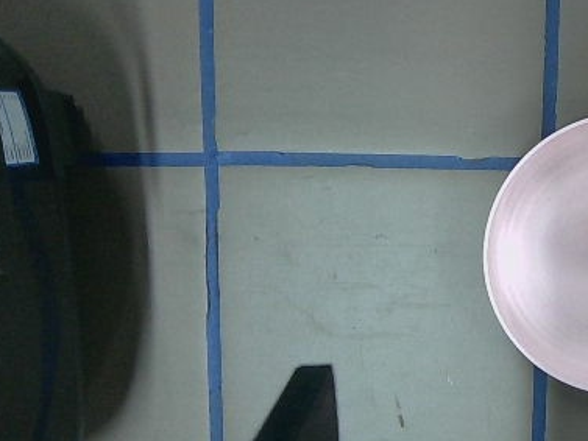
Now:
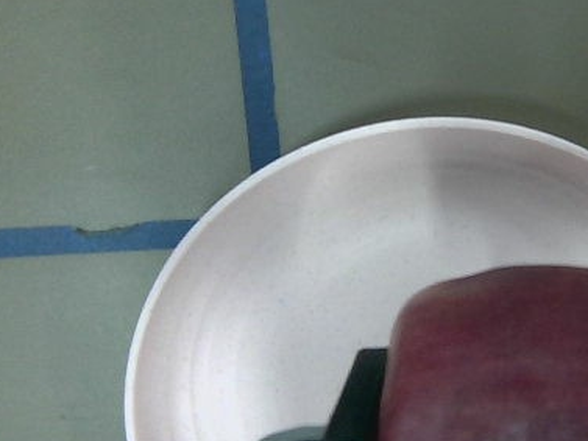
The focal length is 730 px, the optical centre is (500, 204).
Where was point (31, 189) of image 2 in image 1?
[445, 137]
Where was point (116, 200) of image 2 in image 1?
[481, 145]
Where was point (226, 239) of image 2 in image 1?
[538, 162]
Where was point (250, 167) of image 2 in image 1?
[542, 131]
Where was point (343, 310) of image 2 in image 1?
[580, 205]
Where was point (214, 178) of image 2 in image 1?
[526, 138]
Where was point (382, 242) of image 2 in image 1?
out of view
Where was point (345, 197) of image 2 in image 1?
out of view
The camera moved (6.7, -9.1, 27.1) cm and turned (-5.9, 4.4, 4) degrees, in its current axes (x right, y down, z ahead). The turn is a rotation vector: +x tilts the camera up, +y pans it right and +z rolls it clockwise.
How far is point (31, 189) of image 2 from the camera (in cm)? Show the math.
Same point in image 1: (445, 137)
Lens distortion: small
With the camera's turn undone = (445, 137) rotated by (5.9, -4.4, -4) degrees = (380, 65)
Disparity in x = 380 - 31 = 349 px
Pixels from centre = 380 - 500 = -120 px
Depth = (focal length * move right - pixels from centre * move ahead) / disparity = (730 * 6.7 - (-120) * 27.1) / 349 = (4891 - (-3252)) / 349 = 8143 / 349 = 23.3 cm
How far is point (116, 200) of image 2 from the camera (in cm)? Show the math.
Same point in image 1: (481, 145)
Lens distortion: small
With the camera's turn undone = (481, 145) rotated by (5.9, -4.4, -4) degrees = (417, 71)
Disparity in x = 417 - 116 = 301 px
Pixels from centre = 417 - 500 = -83 px
Depth = (focal length * move right - pixels from centre * move ahead) / disparity = (730 * 6.7 - (-83) * 27.1) / 301 = (4891 - (-2249.3)) / 301 = 7140.3 / 301 = 23.7 cm
